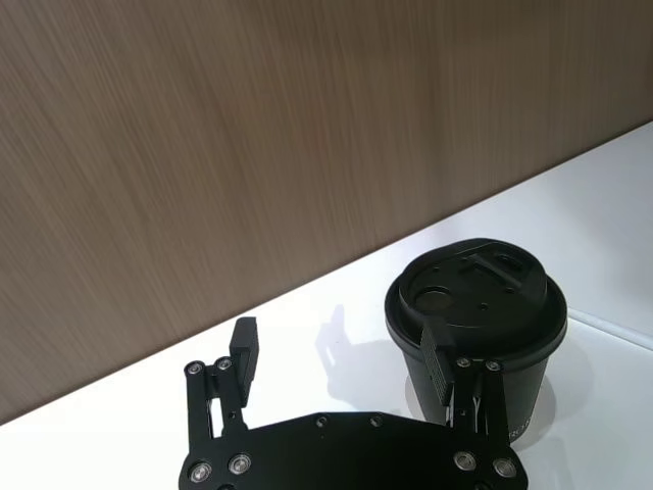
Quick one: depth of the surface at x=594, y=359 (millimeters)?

273

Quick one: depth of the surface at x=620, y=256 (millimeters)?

358

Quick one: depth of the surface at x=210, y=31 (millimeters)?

301

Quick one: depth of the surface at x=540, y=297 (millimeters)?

181

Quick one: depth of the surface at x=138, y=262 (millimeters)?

344

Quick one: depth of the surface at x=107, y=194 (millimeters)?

313

